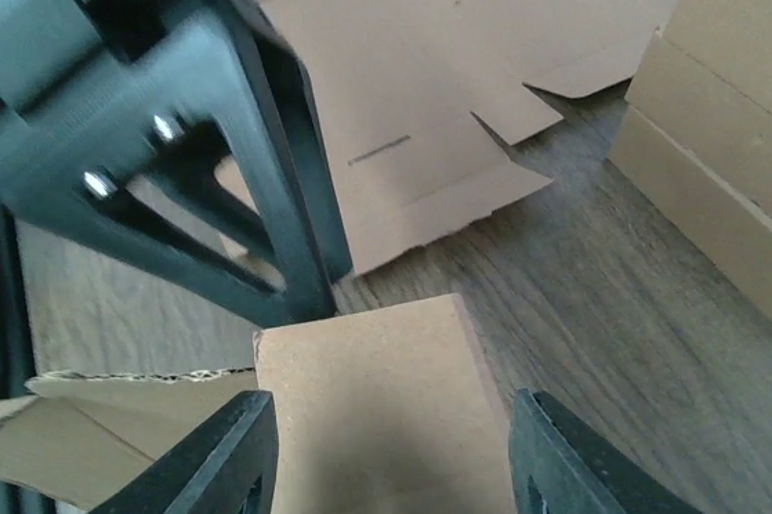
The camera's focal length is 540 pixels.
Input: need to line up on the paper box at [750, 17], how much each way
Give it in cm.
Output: right 19.3; up 5.3
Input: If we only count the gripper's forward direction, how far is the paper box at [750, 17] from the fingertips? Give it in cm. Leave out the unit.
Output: 23.9
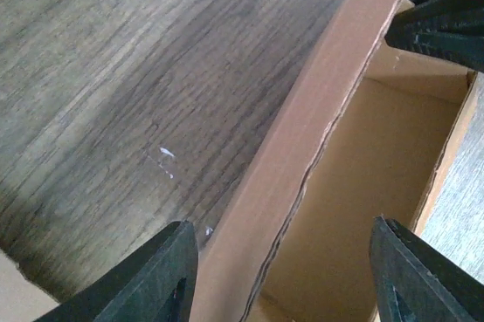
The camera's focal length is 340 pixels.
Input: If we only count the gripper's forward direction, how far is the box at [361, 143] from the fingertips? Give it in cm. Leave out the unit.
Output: 13.7
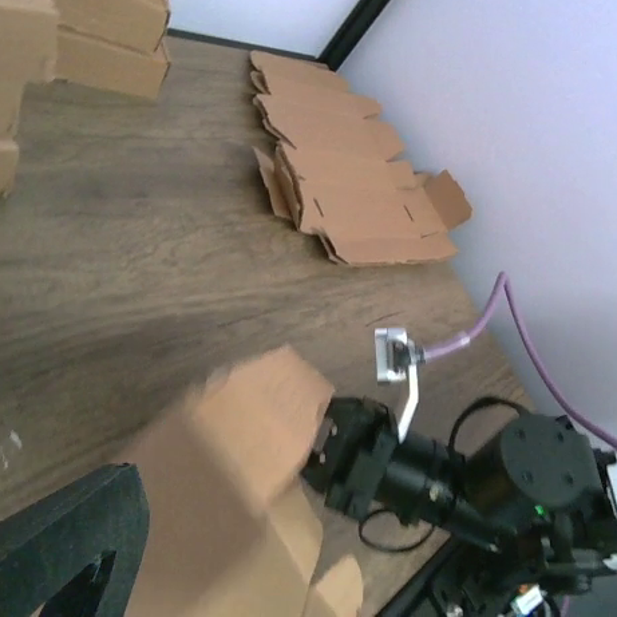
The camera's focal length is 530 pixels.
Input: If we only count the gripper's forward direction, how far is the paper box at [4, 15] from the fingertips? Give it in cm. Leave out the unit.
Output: 28.0
